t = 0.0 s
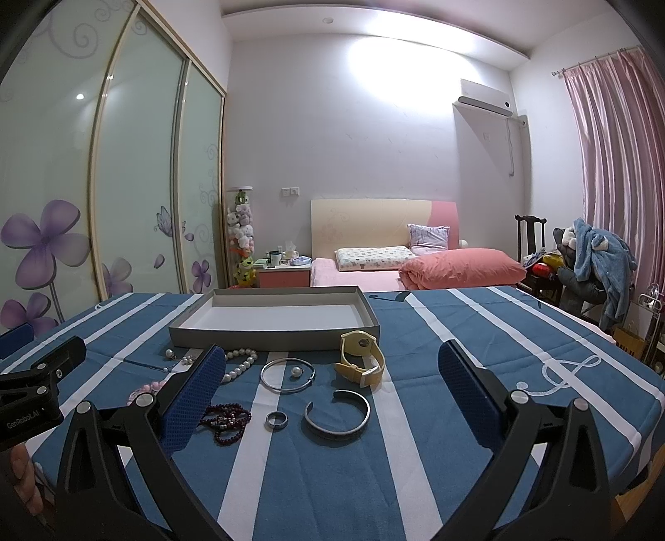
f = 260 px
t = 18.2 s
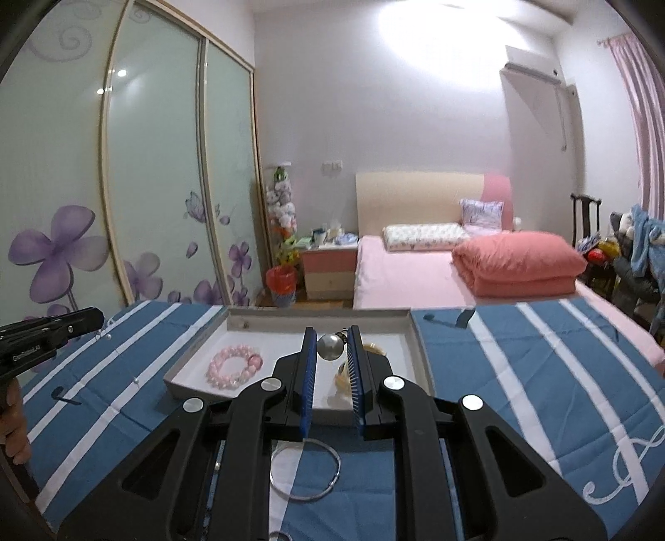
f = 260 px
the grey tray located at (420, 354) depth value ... 1.0 feet.
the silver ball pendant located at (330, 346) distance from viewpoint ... 0.4 feet.
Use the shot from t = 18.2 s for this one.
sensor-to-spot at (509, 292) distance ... 3.3 feet.
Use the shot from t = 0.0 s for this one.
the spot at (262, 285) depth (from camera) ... 7.2 feet.
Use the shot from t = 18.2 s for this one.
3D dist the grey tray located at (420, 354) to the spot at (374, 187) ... 6.5 feet.
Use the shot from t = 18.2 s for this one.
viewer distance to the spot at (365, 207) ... 7.1 feet.
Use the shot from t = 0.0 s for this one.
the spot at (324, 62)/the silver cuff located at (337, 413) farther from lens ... The spot at (324, 62).
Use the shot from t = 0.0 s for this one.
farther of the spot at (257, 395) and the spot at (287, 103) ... The spot at (287, 103).
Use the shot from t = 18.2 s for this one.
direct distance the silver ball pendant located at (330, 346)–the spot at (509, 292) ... 4.0 feet.
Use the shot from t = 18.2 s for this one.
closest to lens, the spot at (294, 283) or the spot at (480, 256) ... The spot at (480, 256).
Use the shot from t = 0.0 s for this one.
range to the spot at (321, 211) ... 7.7 feet.
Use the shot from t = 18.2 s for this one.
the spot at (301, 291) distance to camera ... 7.6 feet.
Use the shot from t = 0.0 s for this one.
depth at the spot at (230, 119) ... 7.1 feet.
